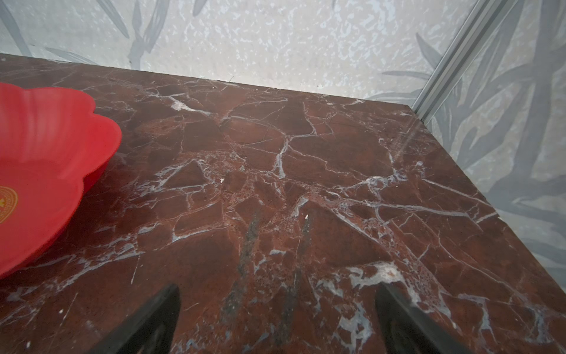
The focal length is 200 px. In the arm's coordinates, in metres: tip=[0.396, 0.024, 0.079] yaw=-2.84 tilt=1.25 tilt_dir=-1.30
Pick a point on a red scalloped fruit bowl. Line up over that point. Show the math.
Red scalloped fruit bowl: at (59, 143)
Where the gripper would land: (263, 326)
Offset right in the picture: about -0.224 m
Offset up in the picture: about 0.147 m
Picture right, in the arm's axes = (cos(yaw), sin(yaw)) = (cos(-2.84), sin(-2.84)) = (-0.955, -0.297)
Picture up, in the arm's axes = (-sin(yaw), cos(yaw)) = (0.297, -0.955)
Move = offset right * picture right + offset up * picture up = -0.224 * (-0.955, -0.297) + 0.147 * (0.297, -0.955) = (0.258, -0.074) m
New position = tip + move = (0.396, 0.024) + (0.258, -0.074) = (0.654, -0.050) m
Distance to move = sqrt(0.258^2 + (-0.074)^2) = 0.268 m
Lined up before moving (within 0.02 m)? 0.268 >= 0.02, so no
